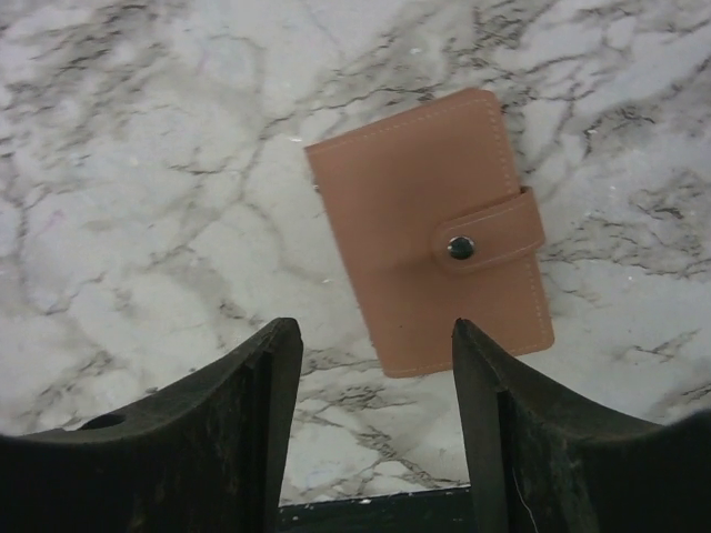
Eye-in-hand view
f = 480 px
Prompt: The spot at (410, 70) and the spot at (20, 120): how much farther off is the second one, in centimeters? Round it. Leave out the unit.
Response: 5

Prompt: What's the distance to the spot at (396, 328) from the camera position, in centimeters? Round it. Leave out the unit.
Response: 21

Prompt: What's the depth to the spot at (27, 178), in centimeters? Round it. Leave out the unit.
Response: 25

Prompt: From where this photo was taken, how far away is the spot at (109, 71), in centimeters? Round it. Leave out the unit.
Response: 22

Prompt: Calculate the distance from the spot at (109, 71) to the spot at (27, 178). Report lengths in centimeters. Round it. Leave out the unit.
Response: 8

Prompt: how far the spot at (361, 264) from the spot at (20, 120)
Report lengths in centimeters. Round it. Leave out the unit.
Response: 18

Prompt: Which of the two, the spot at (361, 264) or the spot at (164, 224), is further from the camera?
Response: spot at (164, 224)

